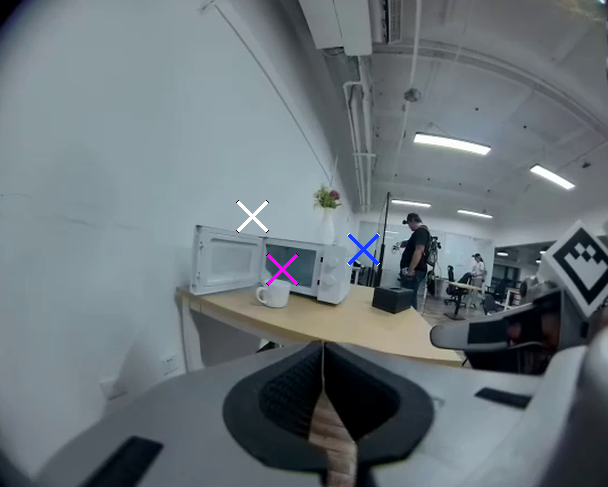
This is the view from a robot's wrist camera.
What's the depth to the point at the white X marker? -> 113.4 cm
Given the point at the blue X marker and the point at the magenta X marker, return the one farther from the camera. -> the point at the blue X marker
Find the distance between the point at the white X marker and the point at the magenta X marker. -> 43.9 cm
